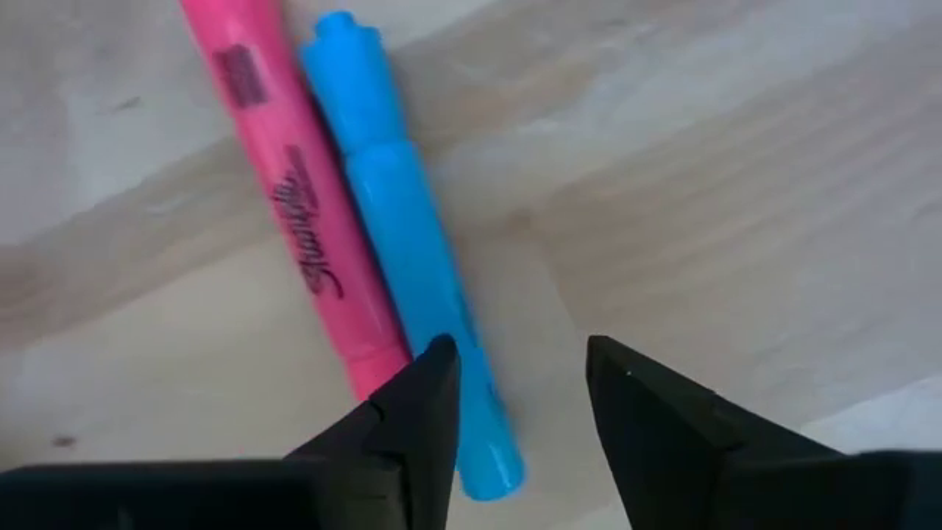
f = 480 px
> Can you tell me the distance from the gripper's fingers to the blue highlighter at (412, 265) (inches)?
About 1.2in
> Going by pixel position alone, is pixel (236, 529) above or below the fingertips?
Below
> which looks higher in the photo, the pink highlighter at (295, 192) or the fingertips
The pink highlighter at (295, 192)
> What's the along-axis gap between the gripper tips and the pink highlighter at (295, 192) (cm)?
About 0.8cm
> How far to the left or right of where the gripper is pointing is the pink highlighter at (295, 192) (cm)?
Left by 5.0cm
